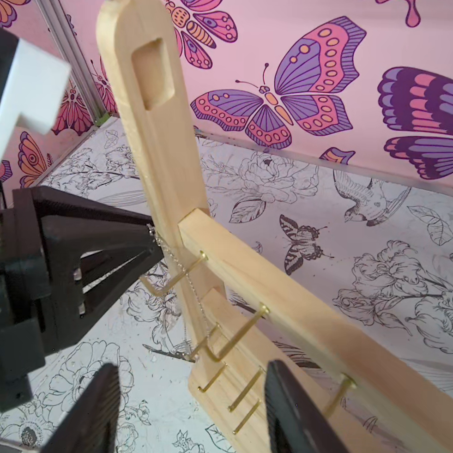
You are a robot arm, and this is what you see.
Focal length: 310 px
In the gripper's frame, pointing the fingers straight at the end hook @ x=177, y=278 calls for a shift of 0.01 metres to the left and 0.04 metres down.
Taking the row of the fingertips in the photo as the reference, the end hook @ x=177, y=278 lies above it.
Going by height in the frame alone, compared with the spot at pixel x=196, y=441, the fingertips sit higher.
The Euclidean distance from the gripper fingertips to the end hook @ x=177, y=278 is 0.10 metres.
